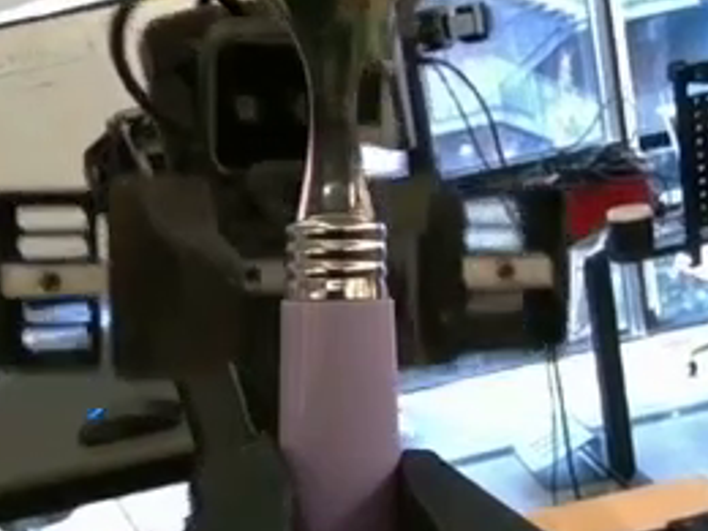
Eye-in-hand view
How far away from the viewer does the spot at pixel <371, 521> sit?
3.7 inches
How far away from the viewer does the spot at pixel <608, 423> sit?
106.4 inches
How far away from the viewer does the spot at pixel <134, 483> sit?
38.7 inches
How far away from the viewer does the spot at pixel <319, 118> sit?
3.9 inches
How far away from the viewer does the spot at pixel <535, 216> sit?
11.9 inches
How far away from the viewer does the spot at pixel <325, 115> sit?
3.8 inches
Less than 7.9 inches from the camera: is that where the spot at pixel <292, 319> is? Write 1 for yes and 0 for no.
1
How far is the spot at pixel <292, 319> away from the spot at pixel <535, 216>?
8.5 inches
